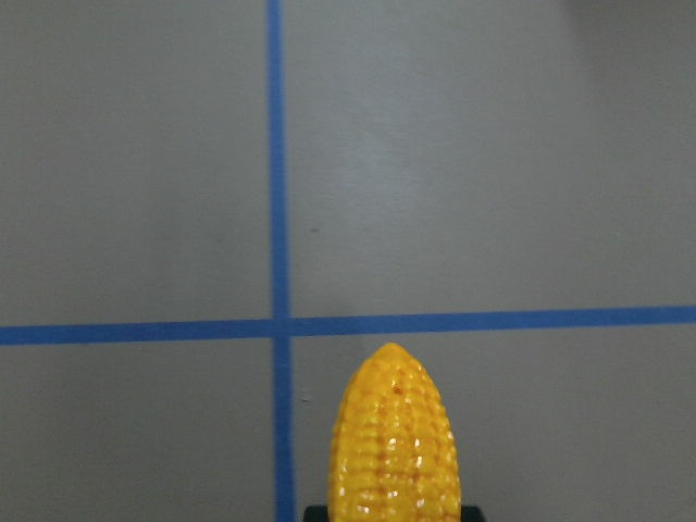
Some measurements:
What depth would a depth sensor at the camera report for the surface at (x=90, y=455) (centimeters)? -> about 24 cm
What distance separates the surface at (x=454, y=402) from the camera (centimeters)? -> about 26 cm
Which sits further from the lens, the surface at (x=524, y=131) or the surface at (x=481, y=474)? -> the surface at (x=524, y=131)
